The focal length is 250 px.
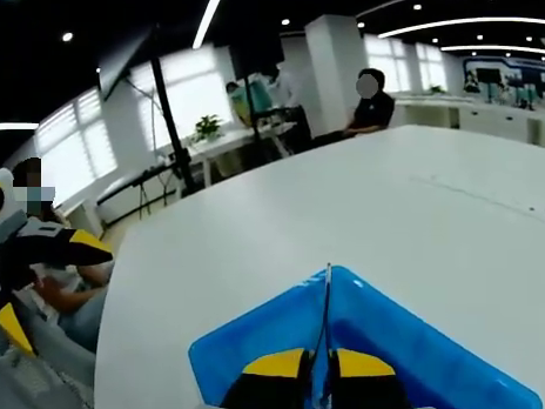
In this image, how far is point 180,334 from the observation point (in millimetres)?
215

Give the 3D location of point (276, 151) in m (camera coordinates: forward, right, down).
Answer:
(2.245, 0.028, -0.489)

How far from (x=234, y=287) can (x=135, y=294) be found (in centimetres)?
16.4

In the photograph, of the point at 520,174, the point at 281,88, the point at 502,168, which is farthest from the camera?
the point at 281,88

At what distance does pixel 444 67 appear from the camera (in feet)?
14.679

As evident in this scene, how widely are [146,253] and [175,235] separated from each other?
6.8cm

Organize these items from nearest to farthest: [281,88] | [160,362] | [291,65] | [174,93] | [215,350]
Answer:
[215,350] < [160,362] < [281,88] < [174,93] < [291,65]

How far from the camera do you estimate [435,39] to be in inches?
153.21

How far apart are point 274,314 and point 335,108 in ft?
12.299

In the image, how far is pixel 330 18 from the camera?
2.845 metres

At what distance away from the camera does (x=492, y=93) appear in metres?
2.937

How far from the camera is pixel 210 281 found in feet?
0.940

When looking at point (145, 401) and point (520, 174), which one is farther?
point (520, 174)

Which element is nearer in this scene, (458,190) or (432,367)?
(432,367)

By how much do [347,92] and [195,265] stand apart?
3.588 metres

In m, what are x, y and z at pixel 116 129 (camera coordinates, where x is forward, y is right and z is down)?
(3.309, -2.546, -1.235)

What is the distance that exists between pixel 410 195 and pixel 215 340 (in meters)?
0.347

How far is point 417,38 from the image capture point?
4.033 m

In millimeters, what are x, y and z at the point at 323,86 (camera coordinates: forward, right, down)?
(3493, 715, -1851)

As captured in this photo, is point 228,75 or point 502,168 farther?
point 228,75

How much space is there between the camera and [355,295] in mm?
151

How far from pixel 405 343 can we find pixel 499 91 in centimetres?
533.3

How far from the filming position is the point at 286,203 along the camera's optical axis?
0.440 metres
